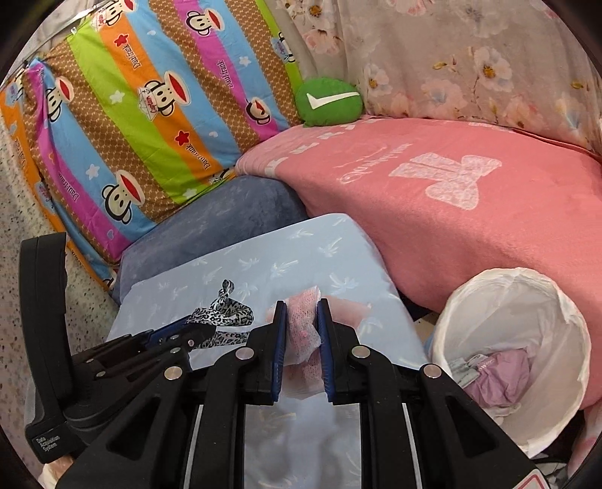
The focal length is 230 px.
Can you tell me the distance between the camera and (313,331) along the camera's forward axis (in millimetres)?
112

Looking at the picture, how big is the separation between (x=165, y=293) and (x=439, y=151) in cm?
78.6

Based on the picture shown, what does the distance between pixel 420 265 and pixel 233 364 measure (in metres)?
0.430

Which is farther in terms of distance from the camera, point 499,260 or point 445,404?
point 499,260

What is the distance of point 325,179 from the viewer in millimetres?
574

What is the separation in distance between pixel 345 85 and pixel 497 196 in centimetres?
104.8

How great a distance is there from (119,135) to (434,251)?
3.556 feet

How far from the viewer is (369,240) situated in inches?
17.12

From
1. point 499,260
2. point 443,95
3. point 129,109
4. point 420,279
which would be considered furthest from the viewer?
point 443,95

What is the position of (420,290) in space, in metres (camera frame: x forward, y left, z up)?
(0.444, -0.250, -0.080)

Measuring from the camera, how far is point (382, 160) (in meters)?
0.545

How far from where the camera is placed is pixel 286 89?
39.55 inches

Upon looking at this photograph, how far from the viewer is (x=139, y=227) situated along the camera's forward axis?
838 millimetres

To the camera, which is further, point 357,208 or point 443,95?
point 443,95

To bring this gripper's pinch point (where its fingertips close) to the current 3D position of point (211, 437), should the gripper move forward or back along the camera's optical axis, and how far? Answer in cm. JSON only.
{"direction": "back", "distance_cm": 8.9}

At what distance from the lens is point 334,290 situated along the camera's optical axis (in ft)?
1.124

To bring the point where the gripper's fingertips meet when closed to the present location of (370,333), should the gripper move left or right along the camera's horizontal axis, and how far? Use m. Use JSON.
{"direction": "right", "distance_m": 0.084}

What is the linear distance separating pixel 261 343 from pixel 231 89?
111.5cm

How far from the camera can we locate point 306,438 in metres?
0.190

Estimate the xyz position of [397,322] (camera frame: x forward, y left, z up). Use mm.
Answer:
(269, -120, -88)

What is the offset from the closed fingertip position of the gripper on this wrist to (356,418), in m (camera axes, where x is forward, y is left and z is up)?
(0.064, -0.055, -0.136)

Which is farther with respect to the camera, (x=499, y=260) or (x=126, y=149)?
(x=126, y=149)

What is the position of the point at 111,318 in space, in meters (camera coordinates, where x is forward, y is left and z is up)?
(0.730, 0.829, -0.281)

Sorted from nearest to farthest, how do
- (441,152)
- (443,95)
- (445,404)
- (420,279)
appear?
(445,404) < (420,279) < (441,152) < (443,95)

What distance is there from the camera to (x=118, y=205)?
73.2 centimetres

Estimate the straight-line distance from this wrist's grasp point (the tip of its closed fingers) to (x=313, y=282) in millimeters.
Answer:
240

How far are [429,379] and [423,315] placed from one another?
48.8 centimetres
